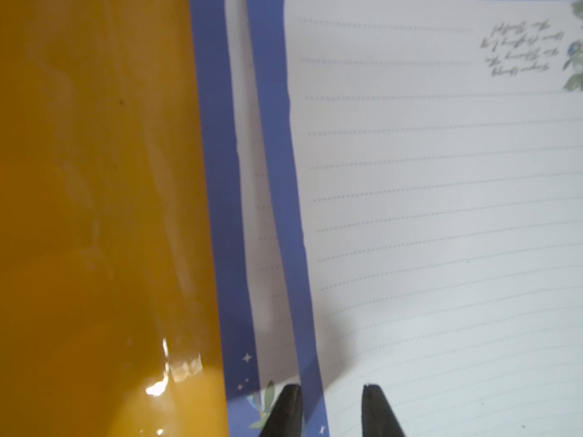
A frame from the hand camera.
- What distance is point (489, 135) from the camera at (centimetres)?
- 9.0 centimetres
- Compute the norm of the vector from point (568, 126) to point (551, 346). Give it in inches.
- 3.3 inches
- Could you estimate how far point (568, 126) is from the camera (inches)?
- 3.5 inches
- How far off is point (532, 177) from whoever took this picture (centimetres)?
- 9.2 centimetres
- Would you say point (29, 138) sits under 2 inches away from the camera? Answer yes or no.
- no
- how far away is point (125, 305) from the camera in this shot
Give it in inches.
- 3.6 inches
